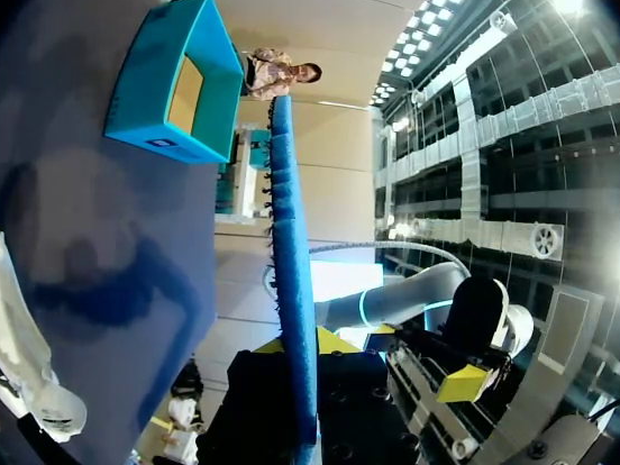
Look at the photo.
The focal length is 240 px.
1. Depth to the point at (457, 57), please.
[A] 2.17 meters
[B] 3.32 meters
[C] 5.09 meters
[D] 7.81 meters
[B] 3.32 meters
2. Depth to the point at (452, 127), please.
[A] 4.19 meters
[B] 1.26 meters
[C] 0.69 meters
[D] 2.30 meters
[A] 4.19 meters
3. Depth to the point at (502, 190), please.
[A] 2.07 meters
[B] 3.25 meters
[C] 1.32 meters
[B] 3.25 meters
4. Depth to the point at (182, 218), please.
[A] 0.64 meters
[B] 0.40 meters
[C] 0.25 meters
[A] 0.64 meters
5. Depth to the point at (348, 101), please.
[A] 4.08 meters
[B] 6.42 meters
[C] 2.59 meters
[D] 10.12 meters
[C] 2.59 meters
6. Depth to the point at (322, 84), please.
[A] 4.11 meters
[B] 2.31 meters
[B] 2.31 meters
